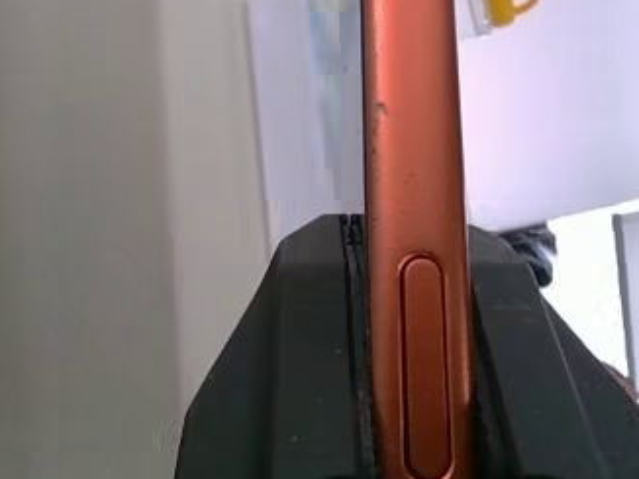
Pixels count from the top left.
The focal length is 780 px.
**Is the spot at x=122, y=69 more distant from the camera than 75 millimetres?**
Yes

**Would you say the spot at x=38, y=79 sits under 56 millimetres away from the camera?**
No

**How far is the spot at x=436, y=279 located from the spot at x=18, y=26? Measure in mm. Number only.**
96

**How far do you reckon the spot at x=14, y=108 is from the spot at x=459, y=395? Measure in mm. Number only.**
91

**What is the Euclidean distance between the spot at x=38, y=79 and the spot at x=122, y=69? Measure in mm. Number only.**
34

